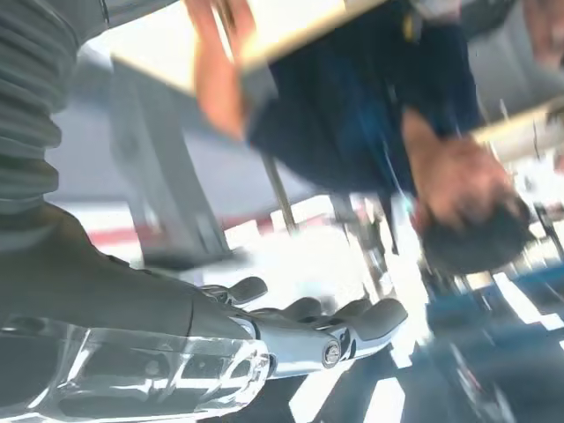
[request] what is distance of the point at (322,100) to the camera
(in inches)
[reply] 28.3 in.
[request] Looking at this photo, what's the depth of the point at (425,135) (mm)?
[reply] 714 mm.
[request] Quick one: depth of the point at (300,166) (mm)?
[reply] 688 mm.
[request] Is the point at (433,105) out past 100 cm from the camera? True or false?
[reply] False.
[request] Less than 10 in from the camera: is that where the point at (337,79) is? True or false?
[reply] False.
